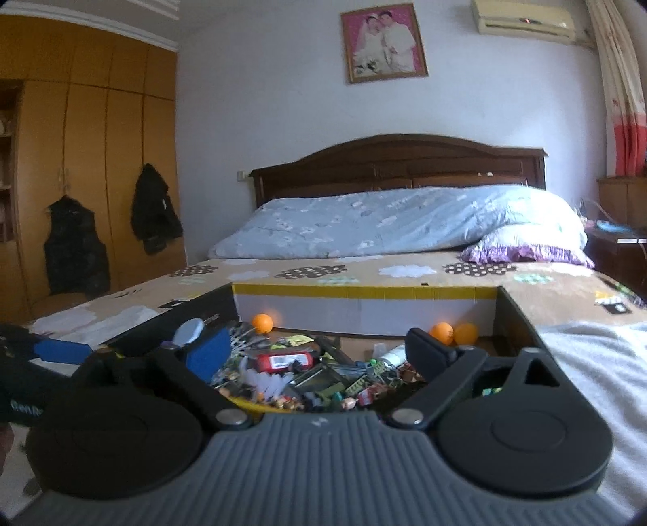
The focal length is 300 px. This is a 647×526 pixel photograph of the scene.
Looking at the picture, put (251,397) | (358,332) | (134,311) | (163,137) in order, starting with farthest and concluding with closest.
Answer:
(163,137) → (134,311) → (358,332) → (251,397)

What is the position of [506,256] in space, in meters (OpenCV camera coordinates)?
(0.672, -0.001, 0.942)

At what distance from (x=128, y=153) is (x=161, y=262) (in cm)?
102.1

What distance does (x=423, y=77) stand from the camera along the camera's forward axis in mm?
1720

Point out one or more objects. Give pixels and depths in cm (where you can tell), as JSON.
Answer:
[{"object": "folded blue quilt", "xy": [384, 221], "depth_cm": 143.1}, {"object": "white cloth", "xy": [598, 363]}]

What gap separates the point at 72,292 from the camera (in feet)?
5.120

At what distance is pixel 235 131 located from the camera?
2.307m

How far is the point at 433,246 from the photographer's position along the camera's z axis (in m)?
1.187

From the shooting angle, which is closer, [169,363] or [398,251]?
[169,363]

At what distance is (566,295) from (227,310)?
789 millimetres

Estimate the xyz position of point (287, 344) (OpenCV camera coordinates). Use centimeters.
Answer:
(-4.5, 11.8, 39.6)

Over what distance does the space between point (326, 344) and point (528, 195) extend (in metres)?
1.268

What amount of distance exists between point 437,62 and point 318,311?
199.8 cm

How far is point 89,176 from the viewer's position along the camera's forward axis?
172.5 cm

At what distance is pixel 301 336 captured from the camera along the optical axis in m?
0.442

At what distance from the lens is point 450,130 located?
68.66 inches

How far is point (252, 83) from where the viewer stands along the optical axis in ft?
7.117

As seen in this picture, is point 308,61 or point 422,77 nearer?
point 422,77
